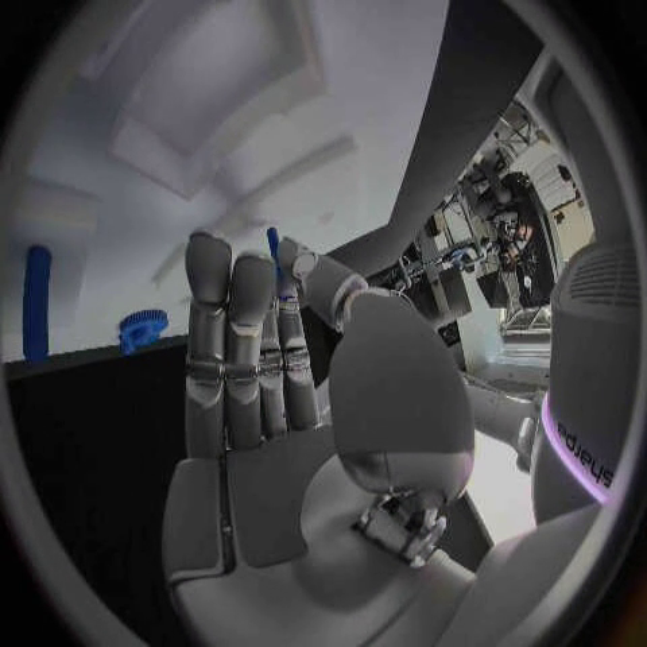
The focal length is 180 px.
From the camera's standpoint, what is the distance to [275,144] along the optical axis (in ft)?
0.24

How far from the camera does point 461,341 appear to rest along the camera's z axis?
256.9 centimetres

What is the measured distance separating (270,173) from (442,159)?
0.17 meters

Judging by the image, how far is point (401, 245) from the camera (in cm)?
39.9

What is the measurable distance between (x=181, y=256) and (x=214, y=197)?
0.188ft

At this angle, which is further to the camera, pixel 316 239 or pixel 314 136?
pixel 316 239

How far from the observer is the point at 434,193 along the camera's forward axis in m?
0.19

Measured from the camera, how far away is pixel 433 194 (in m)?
0.20

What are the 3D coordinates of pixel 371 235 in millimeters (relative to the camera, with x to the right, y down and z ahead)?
(80, -108, 267)

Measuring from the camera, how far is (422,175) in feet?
0.49

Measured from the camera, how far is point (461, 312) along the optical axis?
3.517 ft

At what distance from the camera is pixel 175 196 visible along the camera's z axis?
0.07 metres

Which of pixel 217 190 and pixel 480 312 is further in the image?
pixel 480 312

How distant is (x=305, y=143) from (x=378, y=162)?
66 mm

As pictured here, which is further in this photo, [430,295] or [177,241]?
[430,295]

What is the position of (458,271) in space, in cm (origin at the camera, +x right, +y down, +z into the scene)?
(96.4, -27.7, 103.3)

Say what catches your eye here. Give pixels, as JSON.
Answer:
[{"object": "gear", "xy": [140, 328]}, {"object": "blue peg", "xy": [37, 282]}]

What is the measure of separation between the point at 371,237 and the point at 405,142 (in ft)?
0.60
